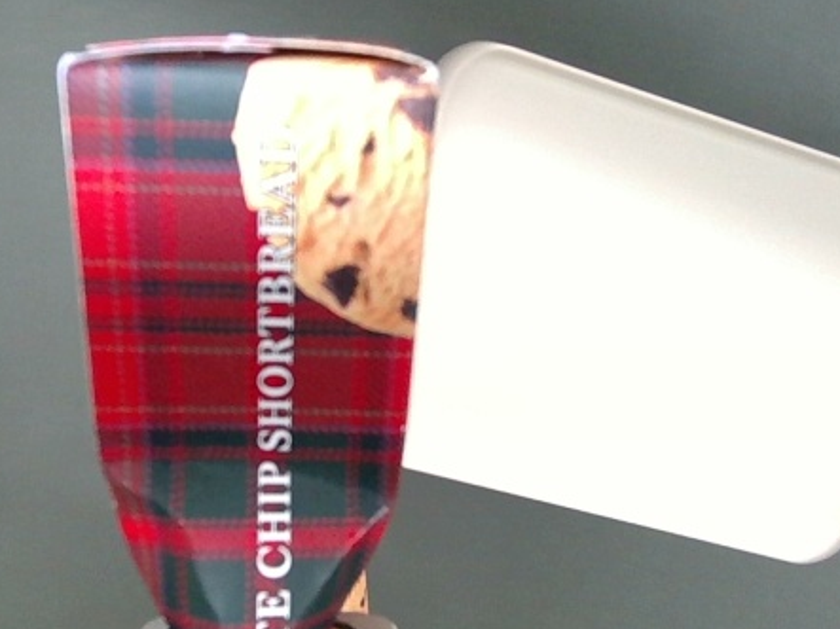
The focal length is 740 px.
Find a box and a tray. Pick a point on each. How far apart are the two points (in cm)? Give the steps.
Box: pixel (236, 383), depth ≈ 9.0 cm
Tray: pixel (662, 307), depth ≈ 47.3 cm
Offset in the image plane ≈ 23.0 cm
Depth offset = 47.3 − 9.0 = 38.3 cm
Straight-line distance = √(offset in the image plane² + depth offset²) = √(23.0² + 38.3²) = 44.7 cm
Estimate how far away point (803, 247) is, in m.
0.472
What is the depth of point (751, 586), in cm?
52.6
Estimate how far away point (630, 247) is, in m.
0.462
